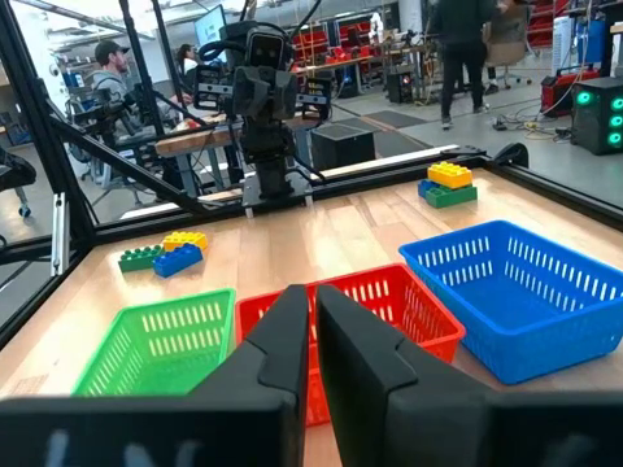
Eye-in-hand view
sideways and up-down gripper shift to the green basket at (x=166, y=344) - left 0.11 meters, down 0.19 meters
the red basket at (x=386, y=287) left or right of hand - right
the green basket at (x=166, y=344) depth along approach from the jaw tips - 0.24 meters
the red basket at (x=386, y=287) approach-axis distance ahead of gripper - 0.24 meters
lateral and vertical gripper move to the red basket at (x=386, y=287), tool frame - right 0.09 meters, down 0.12 meters
